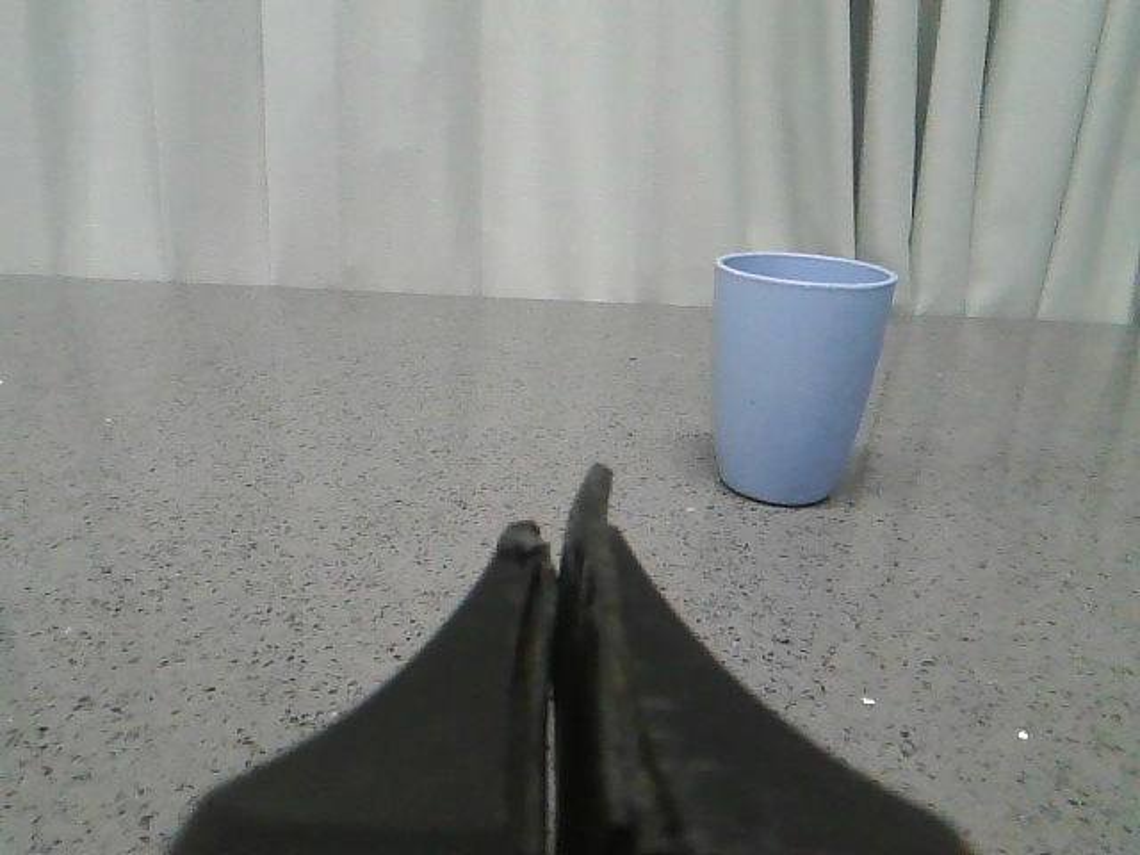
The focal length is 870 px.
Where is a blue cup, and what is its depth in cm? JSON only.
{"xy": [802, 319], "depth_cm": 36.0}
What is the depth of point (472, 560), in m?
0.340
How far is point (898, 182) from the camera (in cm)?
77.5
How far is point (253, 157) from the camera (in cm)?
73.5
